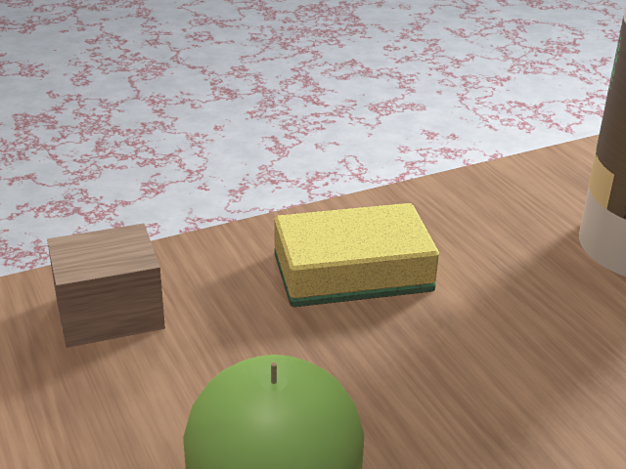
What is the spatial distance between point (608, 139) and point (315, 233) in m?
0.190

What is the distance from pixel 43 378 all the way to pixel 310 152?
1.837 metres

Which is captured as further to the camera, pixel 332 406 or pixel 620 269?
pixel 620 269

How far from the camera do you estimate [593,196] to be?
0.628 meters

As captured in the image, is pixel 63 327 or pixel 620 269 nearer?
pixel 63 327

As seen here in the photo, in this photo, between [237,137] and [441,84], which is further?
[441,84]

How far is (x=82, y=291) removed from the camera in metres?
0.537

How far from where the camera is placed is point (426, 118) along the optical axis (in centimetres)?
250.7

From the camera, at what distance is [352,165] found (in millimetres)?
2295

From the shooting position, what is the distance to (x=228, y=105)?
8.369 ft

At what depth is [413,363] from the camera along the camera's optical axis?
1.799 ft

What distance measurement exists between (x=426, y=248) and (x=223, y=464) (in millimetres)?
230

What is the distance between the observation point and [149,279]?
0.547 metres

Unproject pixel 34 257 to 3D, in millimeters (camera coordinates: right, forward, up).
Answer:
(-560, 1958, -46)

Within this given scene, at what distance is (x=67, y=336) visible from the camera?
1.805 ft

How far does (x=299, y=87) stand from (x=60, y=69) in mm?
676

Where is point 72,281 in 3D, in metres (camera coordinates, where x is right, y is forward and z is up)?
(-0.131, 0.532, -0.026)
